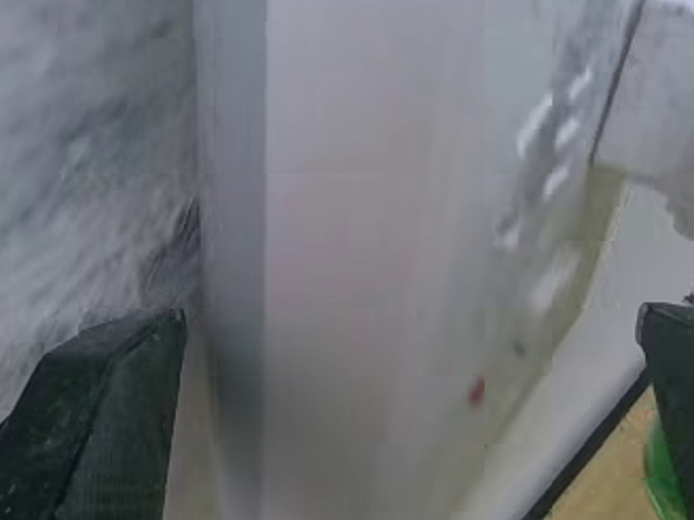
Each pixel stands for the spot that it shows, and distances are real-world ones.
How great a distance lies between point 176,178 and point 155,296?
15 mm

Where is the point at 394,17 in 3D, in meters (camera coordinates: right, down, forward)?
(0.004, -0.020, 0.070)

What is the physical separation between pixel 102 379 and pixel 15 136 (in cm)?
2.5

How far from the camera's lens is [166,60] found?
0.279 ft

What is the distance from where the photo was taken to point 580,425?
0.38 meters

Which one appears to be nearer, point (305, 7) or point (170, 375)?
point (305, 7)

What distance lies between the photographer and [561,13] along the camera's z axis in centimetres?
8.2

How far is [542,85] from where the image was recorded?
0.284 ft

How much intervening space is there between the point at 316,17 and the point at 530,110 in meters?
0.03

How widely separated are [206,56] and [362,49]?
0.02 metres

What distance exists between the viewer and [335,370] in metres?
0.09

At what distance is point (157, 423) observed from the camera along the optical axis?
78mm

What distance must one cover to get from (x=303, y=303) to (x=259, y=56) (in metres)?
0.03

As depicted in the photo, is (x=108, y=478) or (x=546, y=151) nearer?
(x=108, y=478)

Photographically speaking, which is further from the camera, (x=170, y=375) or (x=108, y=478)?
(x=170, y=375)

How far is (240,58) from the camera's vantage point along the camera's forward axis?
0.08 metres

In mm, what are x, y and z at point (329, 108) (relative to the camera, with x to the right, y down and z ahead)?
(-2, -13, 75)

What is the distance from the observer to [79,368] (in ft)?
0.23

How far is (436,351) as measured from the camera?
0.10 metres

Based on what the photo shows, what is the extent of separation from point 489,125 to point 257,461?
0.05 metres

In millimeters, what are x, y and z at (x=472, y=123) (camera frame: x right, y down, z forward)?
(12, -13, 78)
